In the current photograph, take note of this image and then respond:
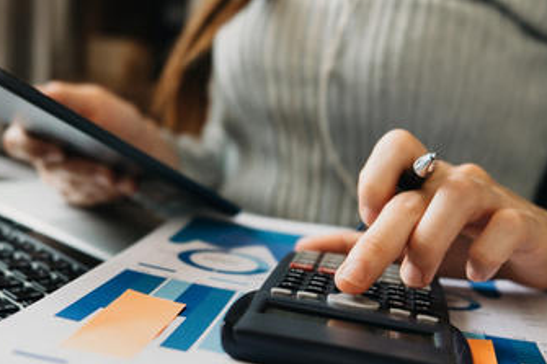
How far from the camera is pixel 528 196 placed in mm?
620

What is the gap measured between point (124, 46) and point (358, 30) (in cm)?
103

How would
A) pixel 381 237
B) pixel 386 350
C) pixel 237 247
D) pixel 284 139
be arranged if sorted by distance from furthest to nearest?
1. pixel 284 139
2. pixel 237 247
3. pixel 381 237
4. pixel 386 350

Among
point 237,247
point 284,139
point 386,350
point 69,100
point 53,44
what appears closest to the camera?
point 386,350

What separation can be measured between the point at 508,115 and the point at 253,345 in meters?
0.42

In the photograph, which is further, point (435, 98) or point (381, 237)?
point (435, 98)

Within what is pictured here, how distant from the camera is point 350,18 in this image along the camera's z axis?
2.03 ft

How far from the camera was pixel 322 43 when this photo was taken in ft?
2.07

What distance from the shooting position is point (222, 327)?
0.27 metres

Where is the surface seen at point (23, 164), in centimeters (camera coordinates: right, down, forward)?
(-31, -2, 77)

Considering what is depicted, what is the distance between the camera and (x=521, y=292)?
395 millimetres

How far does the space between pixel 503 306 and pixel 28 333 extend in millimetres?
259

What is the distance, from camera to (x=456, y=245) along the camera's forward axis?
0.39 meters

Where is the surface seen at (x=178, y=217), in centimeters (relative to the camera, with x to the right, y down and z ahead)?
(-8, 3, 50)

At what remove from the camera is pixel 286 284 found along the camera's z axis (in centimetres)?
31

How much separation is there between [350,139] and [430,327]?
0.37m

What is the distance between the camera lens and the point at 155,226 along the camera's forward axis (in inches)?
19.0

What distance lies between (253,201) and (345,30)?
215 millimetres

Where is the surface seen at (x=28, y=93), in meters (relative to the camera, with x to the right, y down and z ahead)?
(-0.13, -0.05, 0.33)

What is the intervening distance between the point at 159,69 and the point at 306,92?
1.06 meters

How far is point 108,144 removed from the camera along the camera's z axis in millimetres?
369

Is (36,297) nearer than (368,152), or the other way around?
(36,297)
